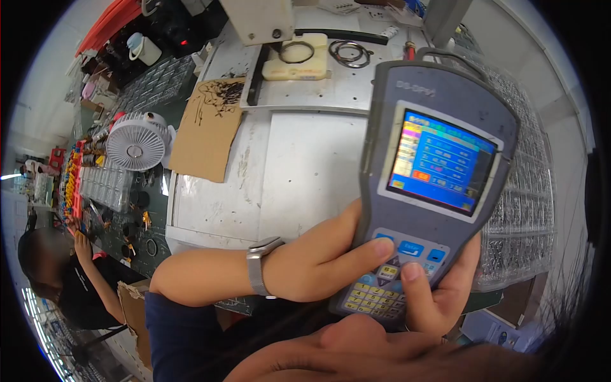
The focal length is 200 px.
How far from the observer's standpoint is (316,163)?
21.5cm

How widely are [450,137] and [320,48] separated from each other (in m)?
0.205

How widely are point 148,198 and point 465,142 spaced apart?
63.0 cm

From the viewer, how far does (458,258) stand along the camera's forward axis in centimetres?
10.8

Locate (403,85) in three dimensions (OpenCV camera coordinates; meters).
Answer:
(0.056, -0.061, 0.082)

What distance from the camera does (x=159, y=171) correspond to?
1.345 feet

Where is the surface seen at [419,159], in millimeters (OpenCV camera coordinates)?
(71, -23, 100)

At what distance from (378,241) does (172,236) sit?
283 millimetres

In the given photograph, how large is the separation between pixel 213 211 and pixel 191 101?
19.0cm

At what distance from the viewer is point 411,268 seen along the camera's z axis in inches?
4.78

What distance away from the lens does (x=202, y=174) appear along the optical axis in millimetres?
251

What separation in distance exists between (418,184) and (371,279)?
8.7 cm

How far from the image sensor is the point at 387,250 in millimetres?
122

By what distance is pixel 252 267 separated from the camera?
0.513 feet

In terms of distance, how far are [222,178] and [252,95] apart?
0.114 metres

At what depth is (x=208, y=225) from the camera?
245 mm

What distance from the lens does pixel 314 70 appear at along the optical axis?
195 millimetres

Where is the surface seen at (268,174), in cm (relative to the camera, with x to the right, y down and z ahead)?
(-3.7, -2.7, 22.0)
